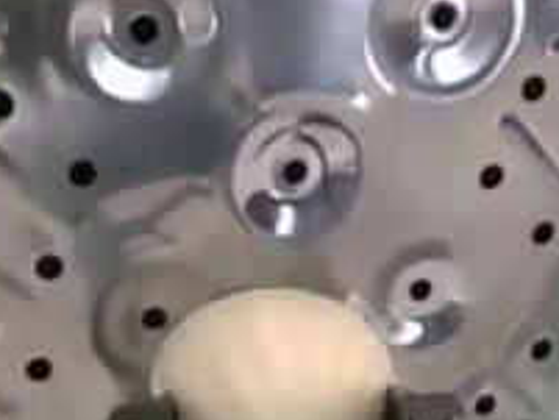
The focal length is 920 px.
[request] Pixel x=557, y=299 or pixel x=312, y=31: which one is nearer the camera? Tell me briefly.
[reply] Looks like pixel x=312, y=31.
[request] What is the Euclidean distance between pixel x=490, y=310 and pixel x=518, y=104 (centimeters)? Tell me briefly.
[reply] roughly 5.9 cm
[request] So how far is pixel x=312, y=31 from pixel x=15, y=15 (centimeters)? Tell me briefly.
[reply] Estimated: 6.7 cm.
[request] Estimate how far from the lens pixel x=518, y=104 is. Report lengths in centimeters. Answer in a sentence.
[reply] I'd say 23.4 cm.
